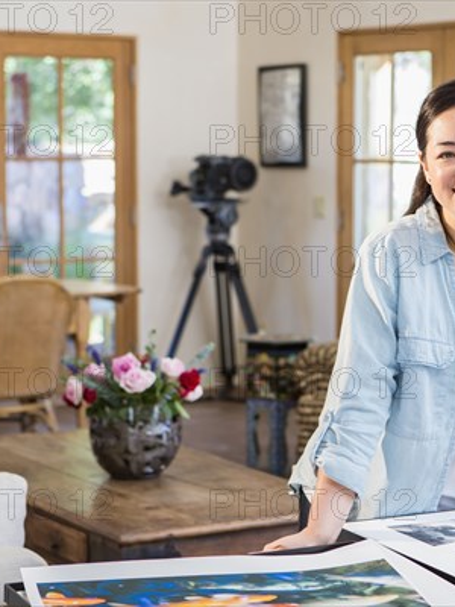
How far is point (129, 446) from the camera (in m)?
4.219
